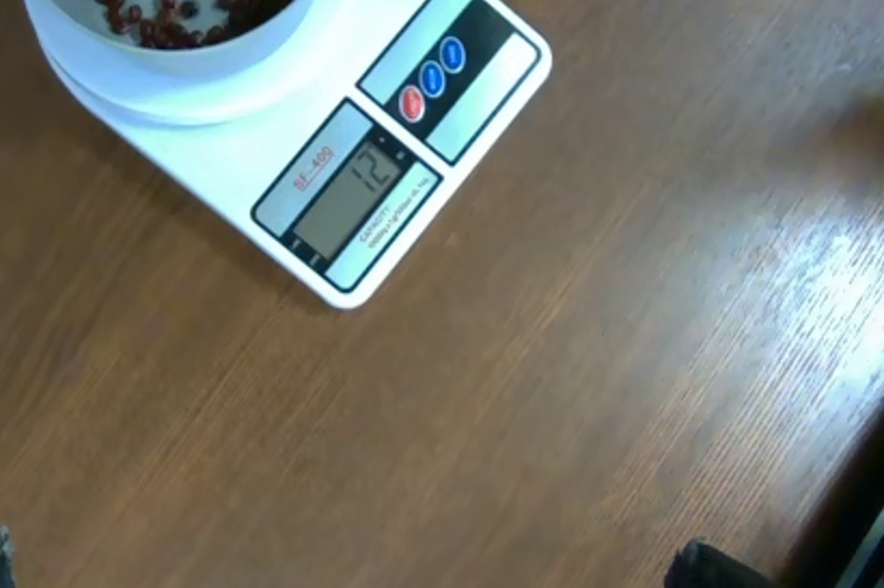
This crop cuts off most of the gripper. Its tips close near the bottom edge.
1. What is the forward (approach-axis) distance from the jaw tips to the display? Answer in inches. Use a full sentence.
The axial distance from the jaws to the display is 9.1 inches.
2. the depth at the scale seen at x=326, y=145? Answer in inches. Use a full sentence.
The z-distance from the camera to the scale is 11.9 inches.
3. Tell me the horizontal and vertical moves to align the end effector with the scale. Answer in inches. Use a full sentence.
Aiming the tool tip at the scale without moving forward requires 0.4 inches left and 0.4 inches up.
